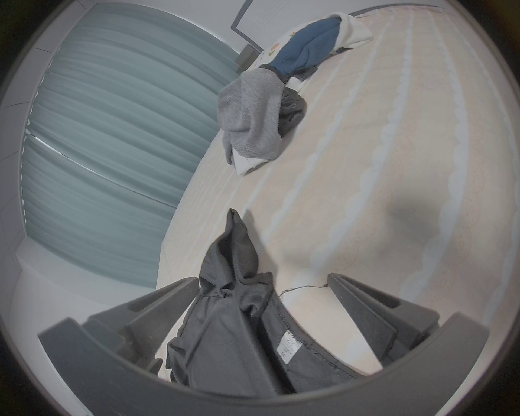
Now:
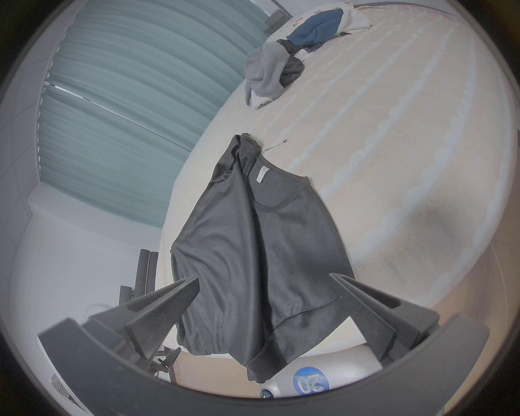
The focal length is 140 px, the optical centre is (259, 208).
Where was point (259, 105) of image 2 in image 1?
[247, 170]
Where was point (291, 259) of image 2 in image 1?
out of view
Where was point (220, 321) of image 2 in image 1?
out of view
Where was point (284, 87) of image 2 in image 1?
[283, 138]
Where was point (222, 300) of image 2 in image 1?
out of view
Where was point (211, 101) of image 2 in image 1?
[193, 153]
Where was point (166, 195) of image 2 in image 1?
[155, 255]
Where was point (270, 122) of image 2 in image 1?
[275, 213]
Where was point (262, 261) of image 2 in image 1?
out of view
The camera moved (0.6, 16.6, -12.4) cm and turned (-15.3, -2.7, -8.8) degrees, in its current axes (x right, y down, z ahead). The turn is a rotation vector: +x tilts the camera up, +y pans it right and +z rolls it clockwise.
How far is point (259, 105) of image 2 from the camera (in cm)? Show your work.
In image 1: (247, 170)
Lens distortion: too large to triangulate
Estimated depth ≈ 36.3 cm
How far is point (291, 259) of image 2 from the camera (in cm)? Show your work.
In image 1: out of view, so can't triangulate
Estimated depth ≈ 15.8 cm
